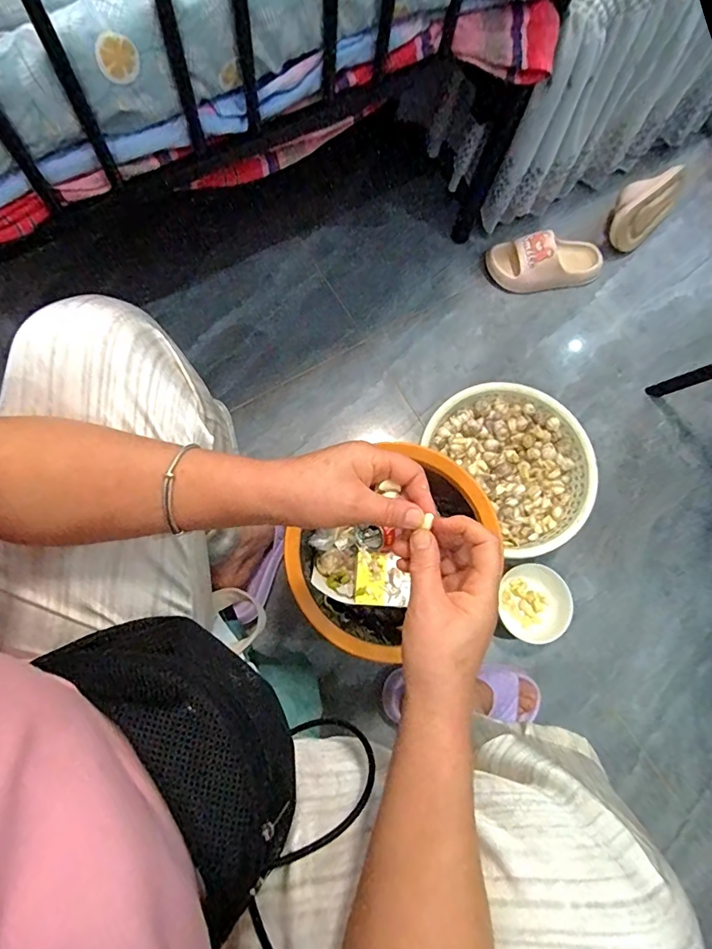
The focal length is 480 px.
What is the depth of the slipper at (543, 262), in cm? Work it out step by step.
Opposite edges: (485, 269), (601, 252)
Actual size across the view ≈ 23.7 cm
Apparent size = sqrt((601 - 485)^2 + (269 - 252)^2) = 117 px
Depth = focal length * actual size / apparent size = 480 * 23.7 / 117 = 97.2 cm
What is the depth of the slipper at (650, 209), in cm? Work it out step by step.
Opposite edges: (681, 165), (609, 245)
Actual size across the view ≈ 22.5 cm
Apparent size = sqrt((681 - 609)^2 + (245 - 165)^2) = 108 px
Depth = focal length * actual size / apparent size = 480 * 22.5 / 108 = 100.0 cm
